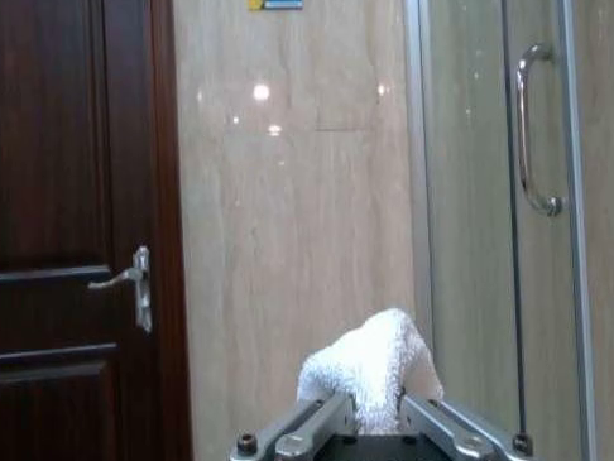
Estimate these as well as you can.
Question: depth check: the spot at (374, 450) vs the spot at (149, 134), which is farther
Return JSON.
Answer: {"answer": "spot at (149, 134)"}

Question: Say the depth of the spot at (248, 245). Give it in cm. Return JSON.
Answer: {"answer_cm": 91.0}

Question: Estimate depth: the spot at (421, 269). Give it in cm. Return JSON.
Answer: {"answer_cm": 87.4}

Question: distance the spot at (149, 134) and the spot at (265, 114)
Give it in cm. Return JSON.
Answer: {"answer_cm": 24.5}

Question: How far apart are the spot at (421, 269) and the spot at (349, 373) in real space, point to point? Give it in cm. Return JSON.
Answer: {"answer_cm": 72.7}

